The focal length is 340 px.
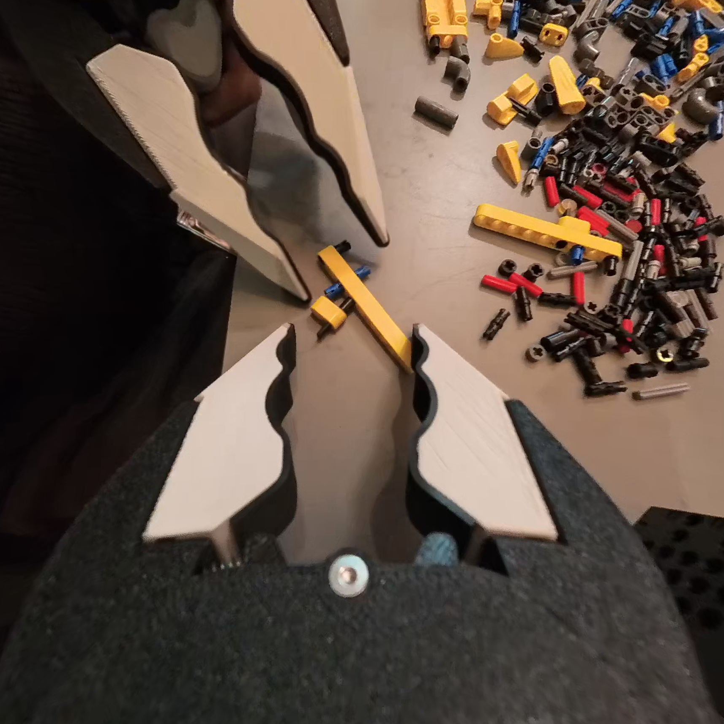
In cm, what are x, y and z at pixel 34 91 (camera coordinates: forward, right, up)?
(15.6, -15.3, 12.6)

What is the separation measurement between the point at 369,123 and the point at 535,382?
6.42 inches

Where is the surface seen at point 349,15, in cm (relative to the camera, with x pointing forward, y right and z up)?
(20.9, -0.7, 21.4)

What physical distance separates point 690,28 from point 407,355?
275mm

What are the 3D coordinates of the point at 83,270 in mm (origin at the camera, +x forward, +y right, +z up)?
(196, -162, 53)

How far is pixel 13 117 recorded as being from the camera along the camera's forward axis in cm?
15.2

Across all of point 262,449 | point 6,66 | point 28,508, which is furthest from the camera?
point 28,508

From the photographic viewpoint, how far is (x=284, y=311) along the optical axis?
0.157 m

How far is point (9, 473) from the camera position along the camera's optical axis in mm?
209

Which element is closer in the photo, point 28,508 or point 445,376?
point 445,376

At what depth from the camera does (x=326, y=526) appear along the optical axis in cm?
13.4

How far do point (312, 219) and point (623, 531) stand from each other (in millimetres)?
165

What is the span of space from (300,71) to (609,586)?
165 millimetres

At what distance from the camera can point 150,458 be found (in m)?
0.075

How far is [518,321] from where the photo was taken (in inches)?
6.35

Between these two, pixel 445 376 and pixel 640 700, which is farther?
pixel 445 376

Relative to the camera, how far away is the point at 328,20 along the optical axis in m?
0.117

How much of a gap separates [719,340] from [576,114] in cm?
14.3

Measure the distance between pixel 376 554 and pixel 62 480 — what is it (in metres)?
0.219

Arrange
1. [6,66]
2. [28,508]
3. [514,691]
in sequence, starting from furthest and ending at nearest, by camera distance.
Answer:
[28,508] → [6,66] → [514,691]

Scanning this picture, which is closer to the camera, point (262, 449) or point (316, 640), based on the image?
point (316, 640)

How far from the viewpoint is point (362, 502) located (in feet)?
0.451

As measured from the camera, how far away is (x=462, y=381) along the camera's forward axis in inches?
3.99
